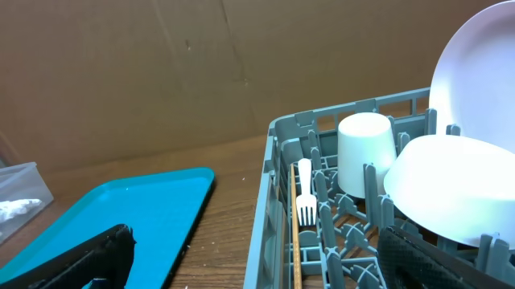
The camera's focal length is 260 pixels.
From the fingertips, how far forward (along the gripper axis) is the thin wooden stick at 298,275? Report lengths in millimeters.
108 mm
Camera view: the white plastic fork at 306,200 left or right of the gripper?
right
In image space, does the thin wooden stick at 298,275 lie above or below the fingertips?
below
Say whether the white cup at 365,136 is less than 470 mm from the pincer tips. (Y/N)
Y
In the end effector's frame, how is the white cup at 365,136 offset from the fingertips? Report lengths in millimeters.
right: 120 mm, down: 40 mm, forward: 192 mm
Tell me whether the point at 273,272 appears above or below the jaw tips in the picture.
below
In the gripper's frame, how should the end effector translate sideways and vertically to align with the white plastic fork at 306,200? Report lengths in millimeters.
right: 64 mm, down: 131 mm
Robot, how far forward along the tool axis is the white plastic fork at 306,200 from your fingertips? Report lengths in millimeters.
199 mm
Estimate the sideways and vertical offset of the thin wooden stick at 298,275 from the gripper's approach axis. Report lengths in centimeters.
right: 4.2 cm, down: 15.5 cm
